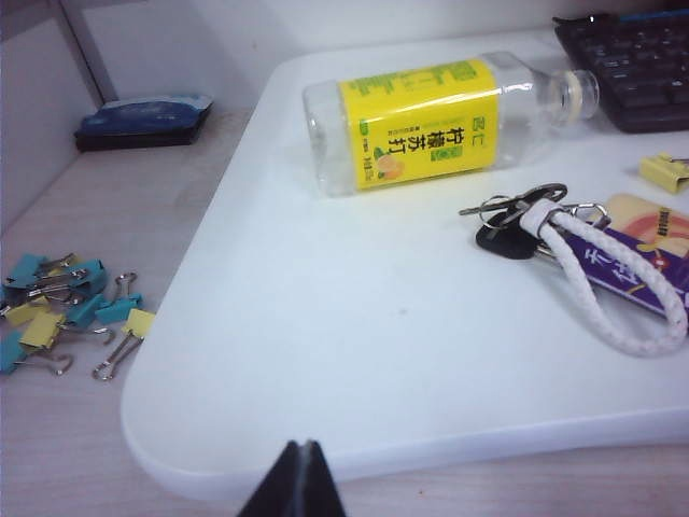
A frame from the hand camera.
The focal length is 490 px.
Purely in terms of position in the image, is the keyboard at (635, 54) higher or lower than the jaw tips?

higher

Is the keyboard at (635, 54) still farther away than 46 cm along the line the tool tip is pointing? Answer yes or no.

no

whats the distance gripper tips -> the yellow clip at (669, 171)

about 25.9 cm

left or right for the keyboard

right

